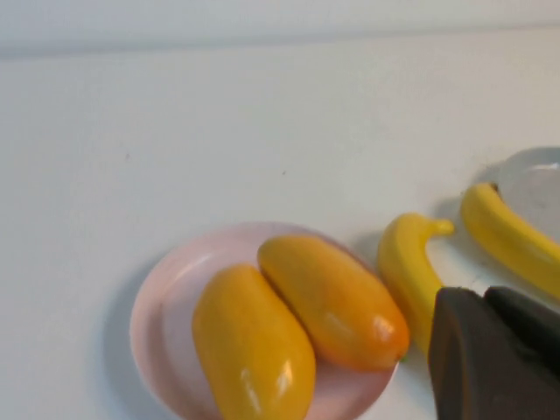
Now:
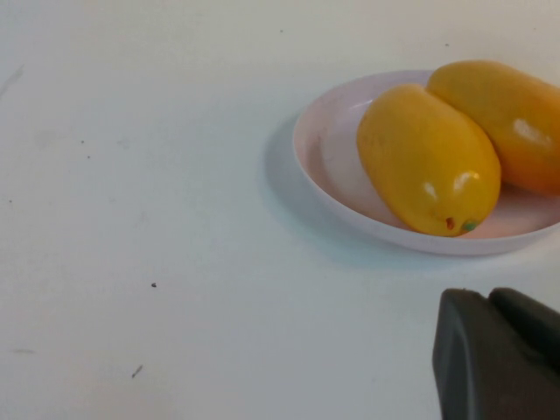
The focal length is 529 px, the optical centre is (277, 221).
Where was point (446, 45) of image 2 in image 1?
[283, 175]
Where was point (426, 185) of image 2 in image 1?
[249, 394]
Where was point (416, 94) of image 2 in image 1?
[241, 285]
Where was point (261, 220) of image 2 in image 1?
[101, 419]
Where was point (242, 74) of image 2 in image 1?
[85, 224]
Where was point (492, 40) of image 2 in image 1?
[323, 167]
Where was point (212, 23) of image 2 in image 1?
[52, 155]
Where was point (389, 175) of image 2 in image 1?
[219, 377]
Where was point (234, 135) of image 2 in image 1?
[75, 307]
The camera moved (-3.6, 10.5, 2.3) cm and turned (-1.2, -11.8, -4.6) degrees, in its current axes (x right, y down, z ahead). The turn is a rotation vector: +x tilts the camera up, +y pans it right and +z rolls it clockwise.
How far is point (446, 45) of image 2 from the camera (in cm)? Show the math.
Match in image 1: (283, 175)
Lens distortion: small
With the camera's turn undone = (283, 175) rotated by (1.2, 11.8, 4.6) degrees = (398, 168)
Disparity in y = 168 - 45 = 123 px
Pixels from centre = 168 - 221 = -53 px
Depth = (focal length * move down - pixels from centre * move ahead) / disparity = (529 * 10.5 - (-53) * 2.3) / 123 = (5554.5 - (-121.9)) / 123 = 5676.4 / 123 = 46.1 cm
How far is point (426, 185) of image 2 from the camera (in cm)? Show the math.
Match in image 1: (249, 394)
Lens distortion: small
With the camera's turn undone = (249, 394) rotated by (1.2, 11.8, 4.6) degrees = (345, 385)
Disparity in y = 385 - 185 = 200 px
Pixels from centre = 385 - 221 = 164 px
Depth = (focal length * move down - pixels from centre * move ahead) / disparity = (529 * 10.5 - 164 * 2.3) / 200 = (5554.5 - 377.2) / 200 = 5177.3 / 200 = 25.9 cm
